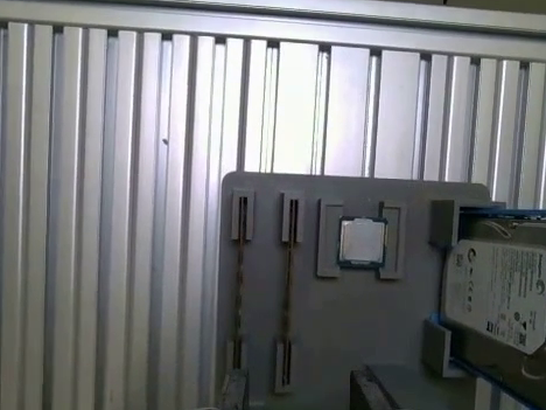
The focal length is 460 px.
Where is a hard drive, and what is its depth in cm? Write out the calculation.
Pixel: (522, 305)
Opposite edges: (527, 402), (543, 218)
Span in the image = sqrt((543 - 527)^2 + (402 - 218)^2) = 185 px
Physical span: about 10.0 cm
Depth = focal length * physical span / span in the image = 460 * 10.0 / 185 = 24.9 cm
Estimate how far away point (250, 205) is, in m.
0.324
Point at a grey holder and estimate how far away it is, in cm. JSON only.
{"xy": [396, 315], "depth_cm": 35.4}
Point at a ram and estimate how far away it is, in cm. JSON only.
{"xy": [286, 294], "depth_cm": 34.6}
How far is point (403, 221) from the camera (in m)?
0.339
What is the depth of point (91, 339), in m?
0.351
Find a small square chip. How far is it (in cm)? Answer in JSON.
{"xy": [363, 242], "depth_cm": 33.8}
